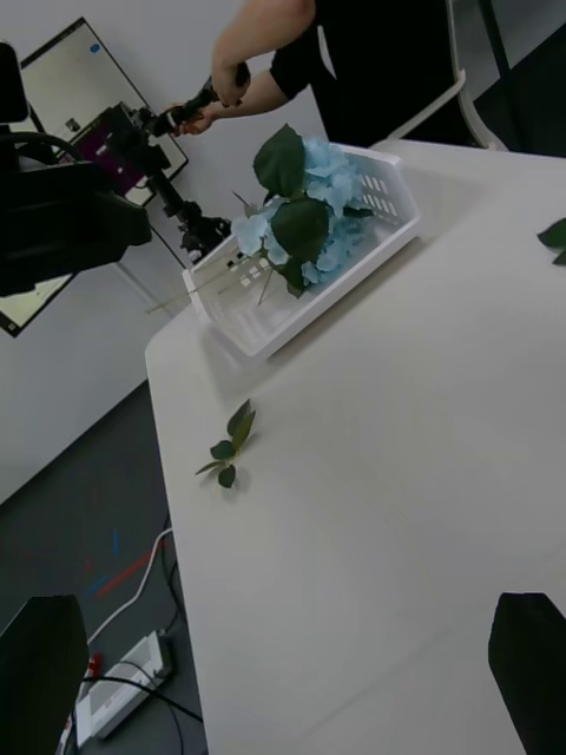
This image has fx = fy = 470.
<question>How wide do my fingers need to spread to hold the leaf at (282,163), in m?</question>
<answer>~0.08 m</answer>
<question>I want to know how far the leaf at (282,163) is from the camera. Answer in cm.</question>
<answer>~70 cm</answer>
